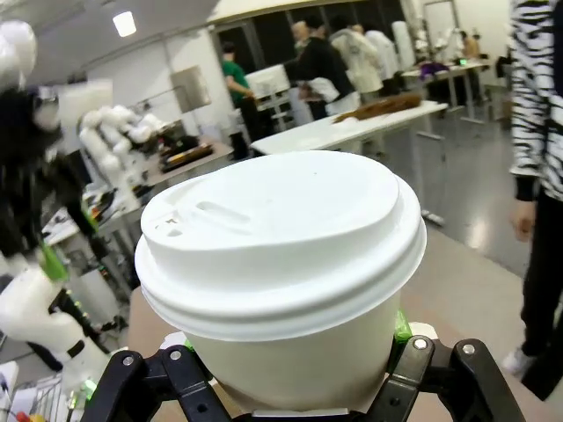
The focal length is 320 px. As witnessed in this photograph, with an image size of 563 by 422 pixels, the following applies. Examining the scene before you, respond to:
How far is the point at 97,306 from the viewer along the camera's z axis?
2133mm

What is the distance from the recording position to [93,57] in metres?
4.518

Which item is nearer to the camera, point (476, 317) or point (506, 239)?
point (476, 317)

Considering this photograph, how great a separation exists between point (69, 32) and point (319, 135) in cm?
342.1

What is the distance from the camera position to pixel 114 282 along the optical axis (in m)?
2.211

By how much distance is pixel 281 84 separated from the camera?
4750 millimetres

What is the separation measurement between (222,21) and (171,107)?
2.023 meters

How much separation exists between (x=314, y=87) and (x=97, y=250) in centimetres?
231.3

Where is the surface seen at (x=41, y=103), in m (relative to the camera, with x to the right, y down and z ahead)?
(-0.193, -0.092, 0.194)

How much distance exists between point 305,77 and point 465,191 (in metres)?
1.786

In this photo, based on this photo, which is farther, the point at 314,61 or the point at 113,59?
the point at 113,59

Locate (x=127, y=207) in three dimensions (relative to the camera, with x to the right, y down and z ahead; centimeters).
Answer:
(-103.7, -7.5, 198.5)

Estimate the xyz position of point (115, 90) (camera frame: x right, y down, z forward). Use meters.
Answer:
(-3.159, -2.437, 5.206)

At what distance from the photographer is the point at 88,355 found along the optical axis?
64.9 cm

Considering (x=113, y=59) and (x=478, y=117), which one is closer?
(x=478, y=117)

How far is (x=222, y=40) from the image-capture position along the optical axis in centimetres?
561.1

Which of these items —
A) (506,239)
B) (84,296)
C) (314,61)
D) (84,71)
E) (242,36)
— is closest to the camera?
(506,239)

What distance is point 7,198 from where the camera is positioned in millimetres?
199

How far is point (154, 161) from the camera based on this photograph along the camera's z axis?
2618 millimetres

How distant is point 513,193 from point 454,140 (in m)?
1.599

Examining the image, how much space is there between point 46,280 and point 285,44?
661.9 centimetres

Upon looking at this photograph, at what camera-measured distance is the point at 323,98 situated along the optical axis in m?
2.966

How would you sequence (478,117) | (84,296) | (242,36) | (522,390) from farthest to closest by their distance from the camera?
1. (242,36)
2. (478,117)
3. (84,296)
4. (522,390)
